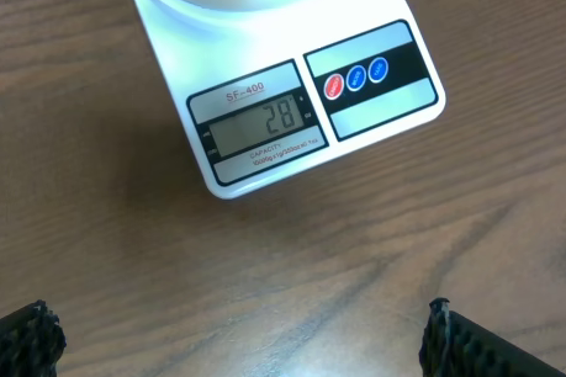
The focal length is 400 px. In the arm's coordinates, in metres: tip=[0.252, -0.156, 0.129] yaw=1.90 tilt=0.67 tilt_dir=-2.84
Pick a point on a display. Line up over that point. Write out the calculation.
Display: at (268, 121)
Going straight down, the gripper lands at: (234, 300)
Offset right in the picture ≈ 0.017 m
Offset up in the picture ≈ 0.099 m
Picture right, in the arm's axes = (cos(yaw), sin(yaw)) = (cos(1.90), sin(1.90)) = (-0.323, 0.946)
Picture up, in the arm's axes = (-sin(yaw), cos(yaw)) = (-0.946, -0.323)
Move = offset right × picture right + offset up × picture up = 0.017 × (-0.323, 0.946) + 0.099 × (-0.946, -0.323) = (-0.099, -0.016) m
Goal = tip + move = (0.252, -0.156) + (-0.099, -0.016) = (0.153, -0.172) m
Length of the move = √((-0.099)² + (-0.016)²) = 0.100 m
Lined up before moving (within 0.02 m)? 0.100 ≥ 0.02, so no
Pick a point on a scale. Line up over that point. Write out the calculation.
Scale: at (303, 79)
Going straight down, the gripper lands at: (234, 300)
Offset right in the picture ≈ 0.037 m
Offset up in the picture ≈ 0.125 m
Picture right, in the arm's axes = (cos(yaw), sin(yaw)) = (cos(1.90), sin(1.90)) = (-0.323, 0.946)
Picture up, in the arm's axes = (-sin(yaw), cos(yaw)) = (-0.946, -0.323)
Move = offset right × picture right + offset up × picture up = 0.037 × (-0.323, 0.946) + 0.125 × (-0.946, -0.323) = (-0.130, -0.005) m
Goal = tip + move = (0.252, -0.156) + (-0.130, -0.005) = (0.122, -0.161) m
Length of the move = √((-0.130)² + (-0.005)²) = 0.130 m
Lined up before moving (within 0.02 m)? 0.130 ≥ 0.02, so no
